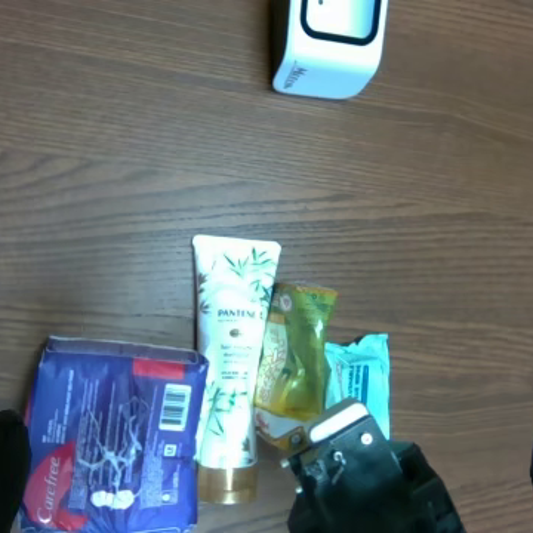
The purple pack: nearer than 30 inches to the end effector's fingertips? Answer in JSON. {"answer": true}
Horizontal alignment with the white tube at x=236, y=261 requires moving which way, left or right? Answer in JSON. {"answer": "left"}
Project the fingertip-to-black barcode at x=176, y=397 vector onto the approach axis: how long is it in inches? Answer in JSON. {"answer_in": 8.0}
